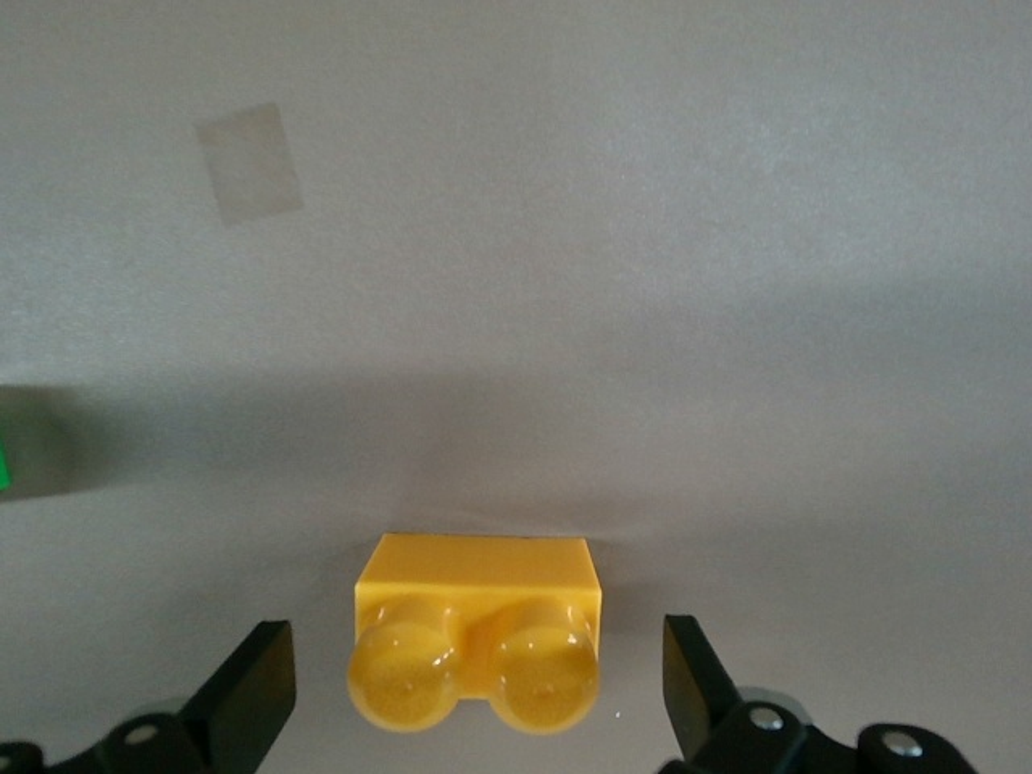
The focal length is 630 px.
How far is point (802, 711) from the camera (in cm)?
20.1
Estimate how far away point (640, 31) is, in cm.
17.4
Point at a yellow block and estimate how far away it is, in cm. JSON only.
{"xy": [492, 620], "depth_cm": 15.7}
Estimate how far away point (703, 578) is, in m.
0.19
